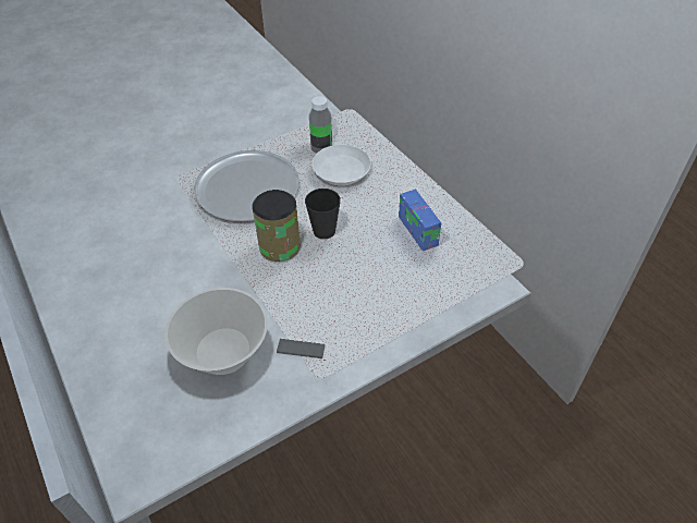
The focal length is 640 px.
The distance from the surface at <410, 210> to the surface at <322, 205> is 16 cm.
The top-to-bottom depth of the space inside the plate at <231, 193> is 1 cm.
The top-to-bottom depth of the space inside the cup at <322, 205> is 8 cm.
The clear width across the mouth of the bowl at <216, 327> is 14 cm.
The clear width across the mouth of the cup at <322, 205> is 6 cm.
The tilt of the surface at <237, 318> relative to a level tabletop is 62°.
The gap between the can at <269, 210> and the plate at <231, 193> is 4 cm.
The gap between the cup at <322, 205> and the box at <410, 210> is 11 cm.
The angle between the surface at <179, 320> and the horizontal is 63°.
